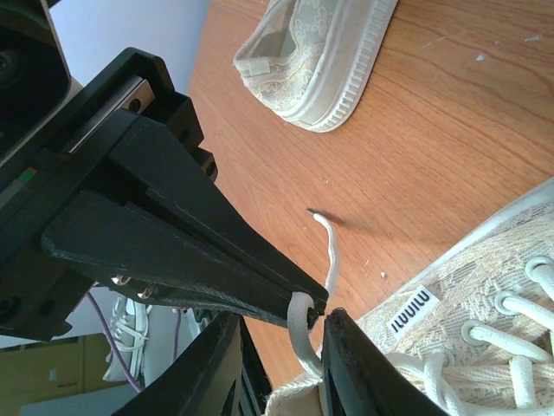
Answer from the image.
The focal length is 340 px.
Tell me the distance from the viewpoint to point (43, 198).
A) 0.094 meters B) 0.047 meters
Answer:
A) 0.094 meters
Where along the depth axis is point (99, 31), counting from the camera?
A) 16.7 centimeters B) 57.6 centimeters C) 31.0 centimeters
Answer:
B) 57.6 centimeters
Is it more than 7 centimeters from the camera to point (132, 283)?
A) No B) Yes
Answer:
B) Yes
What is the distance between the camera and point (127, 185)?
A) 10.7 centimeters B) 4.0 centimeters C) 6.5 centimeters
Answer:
A) 10.7 centimeters
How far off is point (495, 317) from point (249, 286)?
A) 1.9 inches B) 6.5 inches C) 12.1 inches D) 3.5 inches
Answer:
D) 3.5 inches
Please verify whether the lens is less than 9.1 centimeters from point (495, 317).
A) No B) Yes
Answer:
A) No
